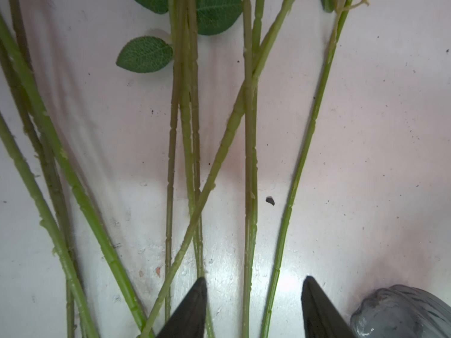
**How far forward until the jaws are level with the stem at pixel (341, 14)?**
about 12.9 cm

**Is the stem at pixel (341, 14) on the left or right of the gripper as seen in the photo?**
right

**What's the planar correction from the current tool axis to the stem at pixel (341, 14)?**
right 6.9 cm, up 12.3 cm

